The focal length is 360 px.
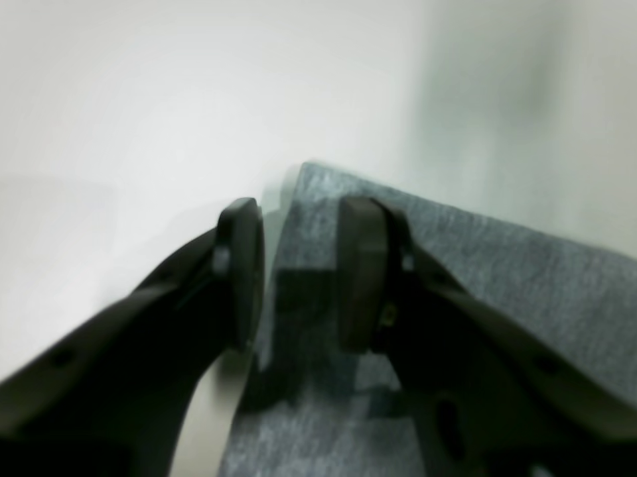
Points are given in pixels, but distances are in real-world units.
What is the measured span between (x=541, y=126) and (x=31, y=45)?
194mm

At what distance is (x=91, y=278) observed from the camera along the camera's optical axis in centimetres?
12.4

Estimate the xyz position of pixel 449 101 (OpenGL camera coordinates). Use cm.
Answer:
(5.1, 5.3, -14.2)

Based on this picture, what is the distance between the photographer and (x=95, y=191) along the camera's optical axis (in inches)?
4.94

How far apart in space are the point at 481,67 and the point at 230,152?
0.341ft

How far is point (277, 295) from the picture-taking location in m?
0.129

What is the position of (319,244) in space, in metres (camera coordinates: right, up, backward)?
(0.000, -0.002, -0.131)

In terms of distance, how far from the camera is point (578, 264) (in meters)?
0.144

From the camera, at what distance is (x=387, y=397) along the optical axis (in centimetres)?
13.1

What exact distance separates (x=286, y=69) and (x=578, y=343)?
0.156m

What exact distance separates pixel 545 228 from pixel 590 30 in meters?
0.086

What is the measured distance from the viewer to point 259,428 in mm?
126

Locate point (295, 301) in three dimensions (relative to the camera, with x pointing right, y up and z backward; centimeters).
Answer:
(-0.8, -2.3, -13.0)

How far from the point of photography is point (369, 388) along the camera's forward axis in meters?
0.130

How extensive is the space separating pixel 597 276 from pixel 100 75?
20.4 cm

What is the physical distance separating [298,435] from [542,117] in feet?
0.507

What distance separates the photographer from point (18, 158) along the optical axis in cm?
12.3

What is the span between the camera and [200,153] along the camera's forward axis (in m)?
0.130
